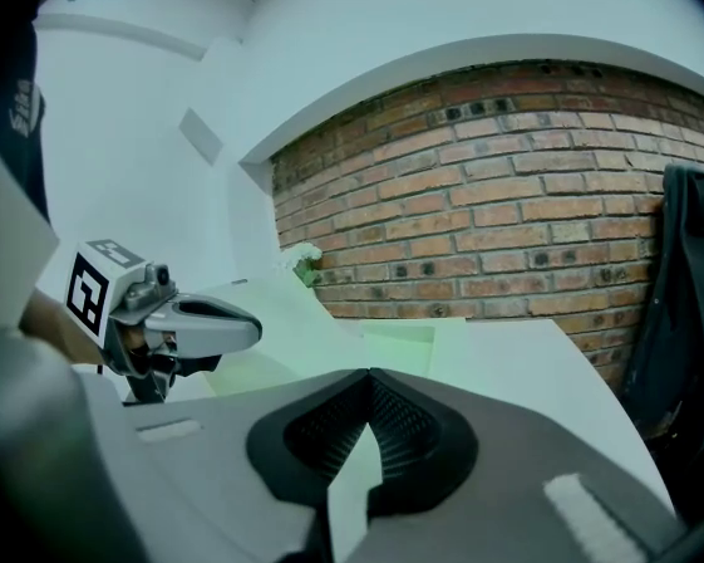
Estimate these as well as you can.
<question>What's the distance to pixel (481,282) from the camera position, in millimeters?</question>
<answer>Approximately 412mm.</answer>
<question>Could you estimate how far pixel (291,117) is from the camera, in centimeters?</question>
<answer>Approximately 45.4cm.</answer>
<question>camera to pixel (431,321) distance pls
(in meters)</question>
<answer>Approximately 0.363m.</answer>
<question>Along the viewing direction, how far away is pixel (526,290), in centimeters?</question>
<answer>Approximately 35.3cm.</answer>
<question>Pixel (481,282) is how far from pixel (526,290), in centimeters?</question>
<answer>Approximately 11.9cm.</answer>
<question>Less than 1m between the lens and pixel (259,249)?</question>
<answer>Yes.</answer>
